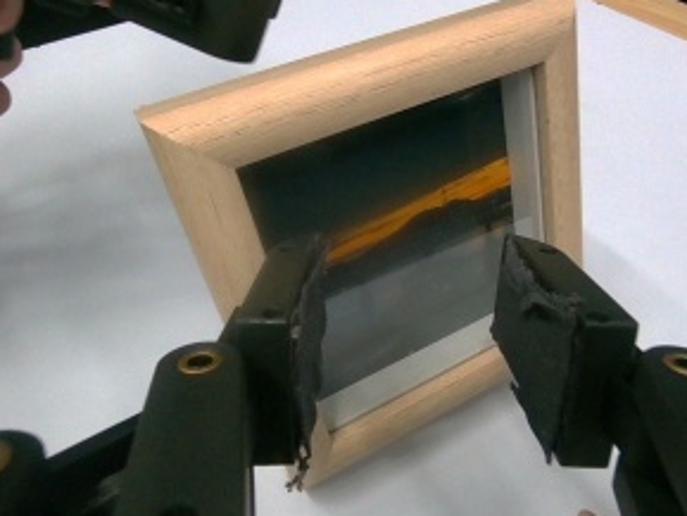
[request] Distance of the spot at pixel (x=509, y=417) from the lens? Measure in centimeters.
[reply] 18.4 cm
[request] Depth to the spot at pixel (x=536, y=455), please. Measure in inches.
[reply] 6.9 in
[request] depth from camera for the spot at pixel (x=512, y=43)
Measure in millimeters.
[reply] 130 mm
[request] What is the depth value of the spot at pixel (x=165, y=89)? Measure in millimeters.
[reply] 339 mm
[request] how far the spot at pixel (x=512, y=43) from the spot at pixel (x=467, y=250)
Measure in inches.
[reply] 2.4 in
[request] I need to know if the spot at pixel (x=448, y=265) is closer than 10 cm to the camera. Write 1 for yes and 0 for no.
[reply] 0
